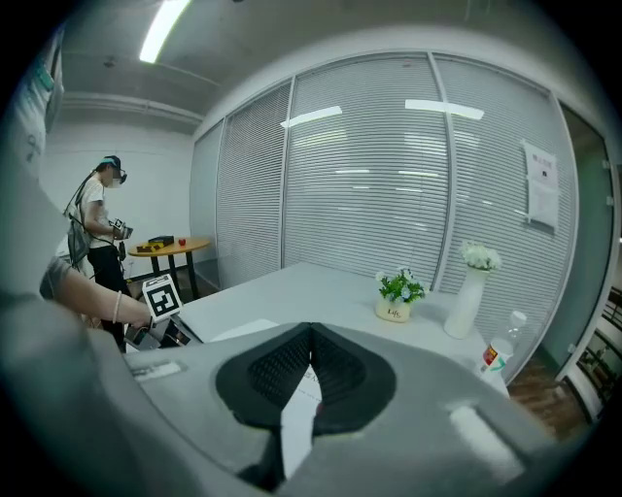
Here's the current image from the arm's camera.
Question: Need the closer of the spot at pixel (376,222) and the spot at pixel (299,206) to the camera.
Answer: The spot at pixel (376,222).

Question: Range to the spot at pixel (334,180), in cm?
Answer: 91.0 cm.

Question: Length of the straight line joining the spot at pixel (299,206) and the spot at pixel (376,222), in cm?
Answer: 56.0 cm.

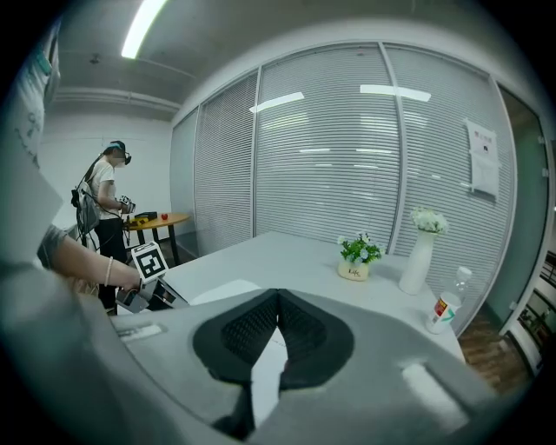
Question: Need the closer of the spot at pixel (289,109) and the spot at pixel (220,120) to the camera.
Answer: The spot at pixel (289,109).

Question: Range to the orange table near (161,220), in cm?
Answer: 130.4 cm.

Question: Length of the straight line joining the orange table near (161,220) and the spot at pixel (384,229), in cm?
Answer: 223.1 cm.

